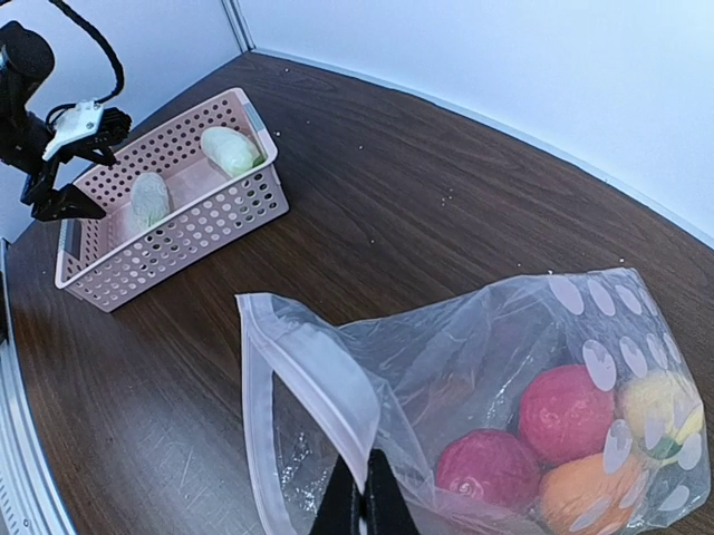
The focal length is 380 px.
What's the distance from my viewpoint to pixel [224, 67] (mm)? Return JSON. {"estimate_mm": 719}
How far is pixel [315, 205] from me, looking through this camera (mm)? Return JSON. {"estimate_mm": 429}
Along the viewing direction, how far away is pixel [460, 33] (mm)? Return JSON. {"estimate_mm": 418}
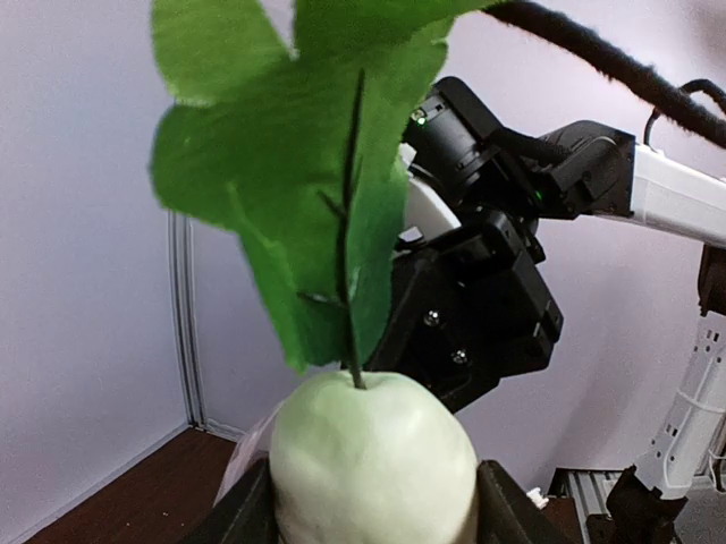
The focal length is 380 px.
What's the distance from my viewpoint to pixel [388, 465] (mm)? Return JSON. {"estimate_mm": 71}
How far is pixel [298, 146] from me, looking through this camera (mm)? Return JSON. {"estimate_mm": 54}
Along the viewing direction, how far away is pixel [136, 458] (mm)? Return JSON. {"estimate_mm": 536}
